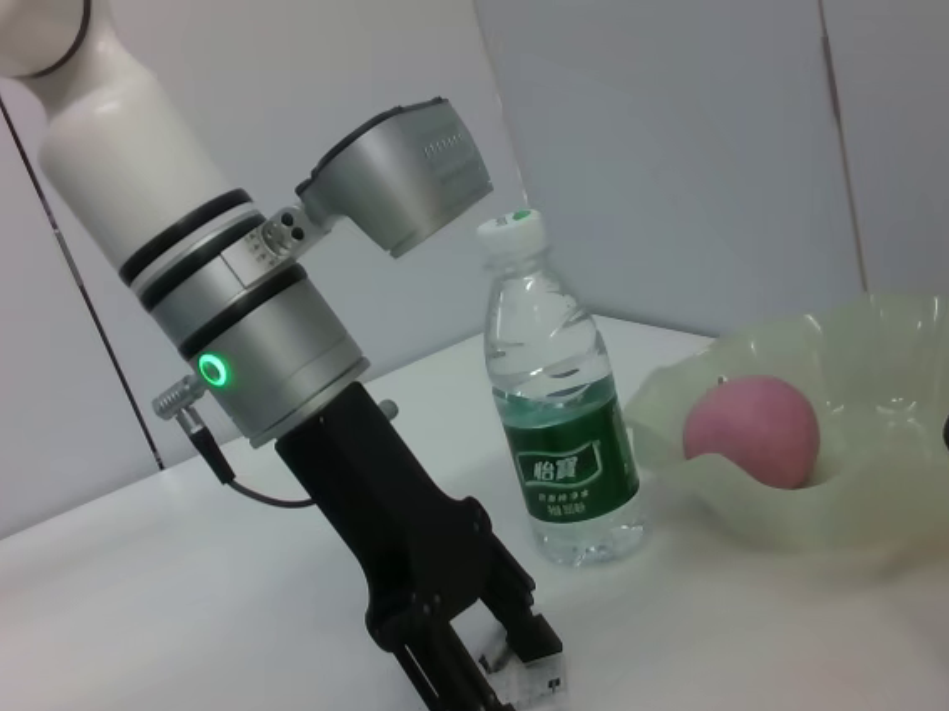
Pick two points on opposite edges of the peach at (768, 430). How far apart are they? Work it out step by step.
Physical size ≈ 6.2 cm
Edges: (695, 406), (817, 447)
Size in the image = √((817 - 695)² + (447 - 406)²) = 129 px
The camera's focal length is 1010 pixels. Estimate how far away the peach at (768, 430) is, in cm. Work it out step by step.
Depth = focal length × physical size / size in the image = 1010 × 6.2 / 129 = 48.5 cm
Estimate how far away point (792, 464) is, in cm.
50.3
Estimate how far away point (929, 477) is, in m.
0.424
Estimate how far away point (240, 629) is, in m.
0.566
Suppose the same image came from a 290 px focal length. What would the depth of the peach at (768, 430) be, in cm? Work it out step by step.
Depth = focal length × physical size / size in the image = 290 × 6.2 / 129 = 13.9 cm
